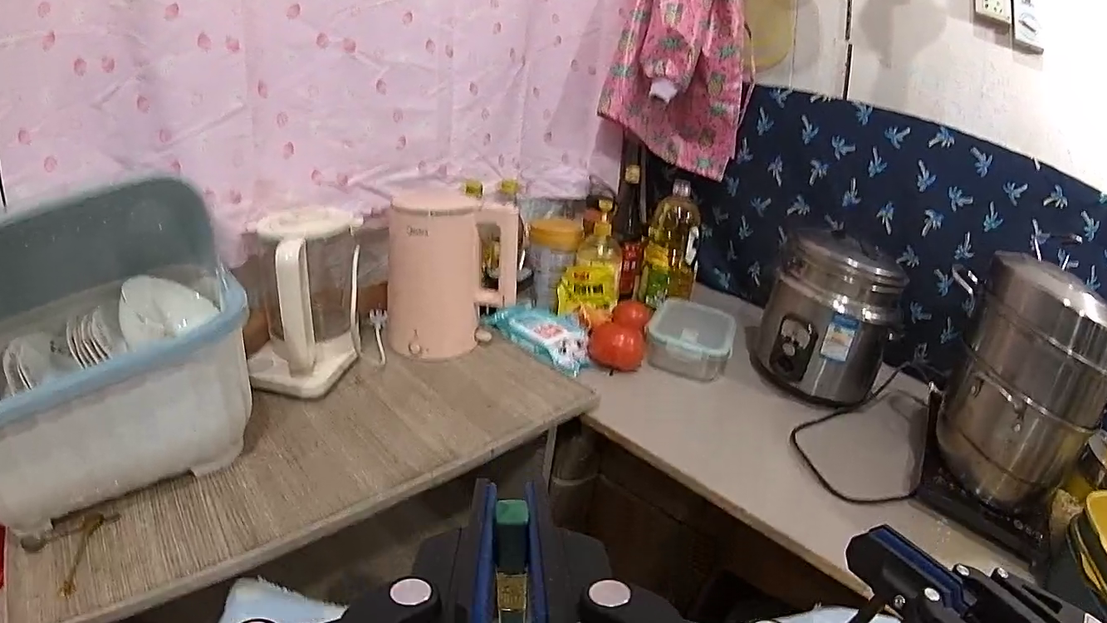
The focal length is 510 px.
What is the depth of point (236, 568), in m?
0.412
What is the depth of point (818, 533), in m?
0.518
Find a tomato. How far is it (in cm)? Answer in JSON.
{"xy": [614, 347], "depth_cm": 81.2}
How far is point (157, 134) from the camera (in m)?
0.489
